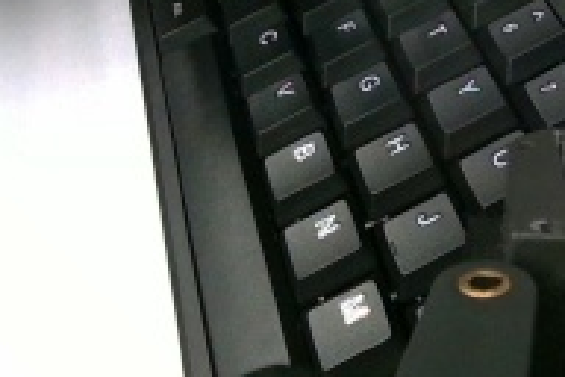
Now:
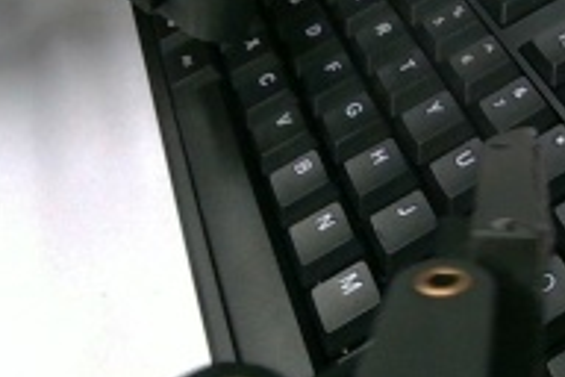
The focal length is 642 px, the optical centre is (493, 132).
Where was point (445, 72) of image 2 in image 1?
[484, 42]
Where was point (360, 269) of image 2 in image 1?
[367, 290]
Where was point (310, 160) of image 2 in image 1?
[314, 144]
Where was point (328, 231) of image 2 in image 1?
[330, 237]
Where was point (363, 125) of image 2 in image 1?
[380, 103]
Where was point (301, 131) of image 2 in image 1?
[305, 105]
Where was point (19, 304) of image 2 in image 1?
out of view
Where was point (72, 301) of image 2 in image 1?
[38, 287]
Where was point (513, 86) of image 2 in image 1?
out of view
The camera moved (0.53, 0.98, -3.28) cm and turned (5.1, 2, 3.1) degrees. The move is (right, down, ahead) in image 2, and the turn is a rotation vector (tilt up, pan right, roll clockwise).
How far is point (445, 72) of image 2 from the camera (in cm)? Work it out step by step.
Same point in image 1: (484, 42)
Lens distortion: small
With the camera's turn undone = (484, 42) rotated by (-5.1, -2, -3.1) degrees = (458, 101)
Parallax in y = 101 - 72 = 29 px
Pixels from centre = 101 - 132 = -31 px
Depth = (focal length * move down - pixels from centre * move ahead) / parallax = (642 * 0.98 - (-31) * (-3.28)) / 29 = (629.16 - 101.68) / 29 = 527.48 / 29 = 18.2 cm
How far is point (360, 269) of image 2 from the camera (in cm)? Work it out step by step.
Same point in image 1: (367, 290)
Lens distortion: small
With the camera's turn undone = (367, 290) rotated by (-5.1, -2, -3.1) degrees = (350, 361)
Parallax in y = 361 - 269 = 92 px
Pixels from centre = 361 - 132 = 229 px
Depth = (focal length * move down - pixels from centre * move ahead) / parallax = (642 * 0.98 - 229 * (-3.28)) / 92 = (629.16 - (-751.12)) / 92 = 1380.28 / 92 = 15.0 cm
